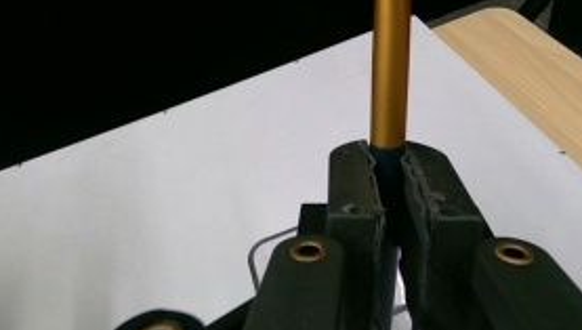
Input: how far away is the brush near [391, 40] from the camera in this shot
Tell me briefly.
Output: The camera is separated from the brush near [391, 40] by 86 millimeters.
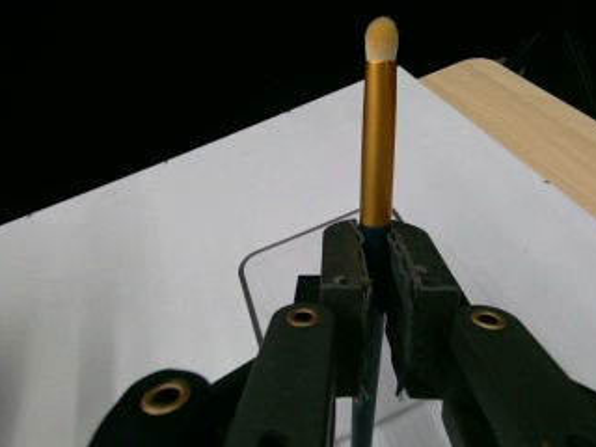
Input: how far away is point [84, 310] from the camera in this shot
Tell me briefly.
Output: The camera is separated from point [84, 310] by 292 millimeters.
